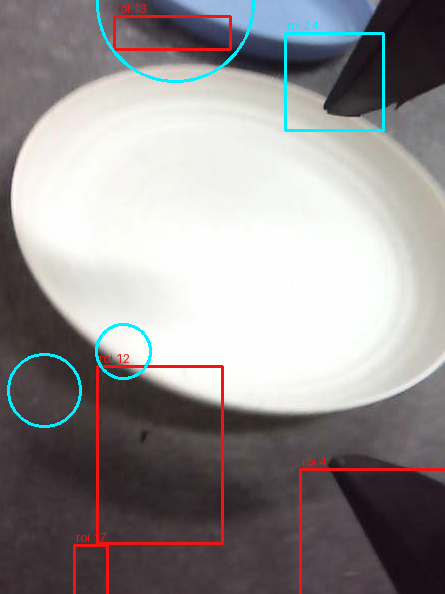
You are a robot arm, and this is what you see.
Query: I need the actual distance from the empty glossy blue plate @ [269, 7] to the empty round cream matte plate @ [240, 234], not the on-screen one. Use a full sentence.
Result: A straight line from the empty glossy blue plate @ [269, 7] to the empty round cream matte plate @ [240, 234] would be 24 cm long.
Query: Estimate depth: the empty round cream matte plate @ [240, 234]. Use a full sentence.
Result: In camera coordinates, the empty round cream matte plate @ [240, 234] has a depth of 22 cm.
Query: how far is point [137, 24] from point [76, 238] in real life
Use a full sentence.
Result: Point [137, 24] lies at a distance from point [76, 238] of about 21 cm.
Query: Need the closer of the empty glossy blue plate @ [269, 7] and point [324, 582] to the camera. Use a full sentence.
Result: Measured from the camera, the closer of the empty glossy blue plate @ [269, 7] and point [324, 582] is point [324, 582].
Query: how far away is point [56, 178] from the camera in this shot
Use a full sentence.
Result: The depth of point [56, 178] is 20 cm.
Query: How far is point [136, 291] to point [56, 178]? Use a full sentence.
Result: Taking depth into account, point [136, 291] and point [56, 178] are 6 cm apart.
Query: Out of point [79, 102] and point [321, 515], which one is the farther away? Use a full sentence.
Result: Ranking point [79, 102] and point [321, 515] by depth, the farther comes out as point [79, 102].
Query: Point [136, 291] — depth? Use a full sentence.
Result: As far as I can tell, point [136, 291] is 19 cm from the camera.
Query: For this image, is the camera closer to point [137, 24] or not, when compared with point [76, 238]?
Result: Nope
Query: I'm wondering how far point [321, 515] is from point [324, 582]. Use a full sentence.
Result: The 3D distance between point [324, 582] and point [321, 515] comes to 2 cm.
